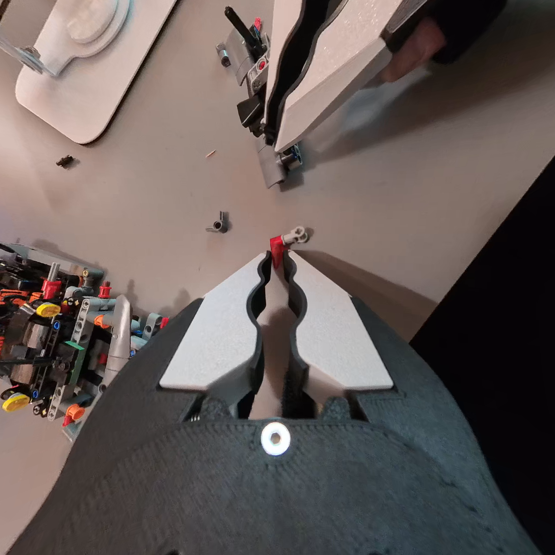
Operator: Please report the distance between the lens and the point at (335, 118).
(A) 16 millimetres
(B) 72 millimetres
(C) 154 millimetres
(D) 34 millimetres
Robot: (C) 154 millimetres
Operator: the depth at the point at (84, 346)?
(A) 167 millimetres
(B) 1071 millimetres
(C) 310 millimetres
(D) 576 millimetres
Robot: (A) 167 millimetres
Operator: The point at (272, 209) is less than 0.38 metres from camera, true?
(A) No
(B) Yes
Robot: (B) Yes
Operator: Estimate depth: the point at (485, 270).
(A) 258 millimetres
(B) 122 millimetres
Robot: (B) 122 millimetres
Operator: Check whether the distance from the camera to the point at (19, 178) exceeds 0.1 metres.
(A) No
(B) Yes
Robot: (B) Yes
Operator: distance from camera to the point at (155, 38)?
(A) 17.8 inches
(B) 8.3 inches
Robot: (B) 8.3 inches
